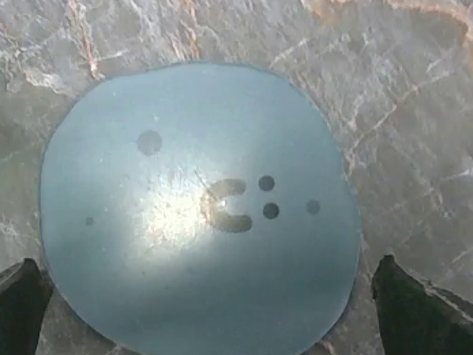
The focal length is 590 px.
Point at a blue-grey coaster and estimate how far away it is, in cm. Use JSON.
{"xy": [202, 219], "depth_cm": 15.9}
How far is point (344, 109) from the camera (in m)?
0.16
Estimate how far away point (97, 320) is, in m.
0.15
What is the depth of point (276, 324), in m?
0.15
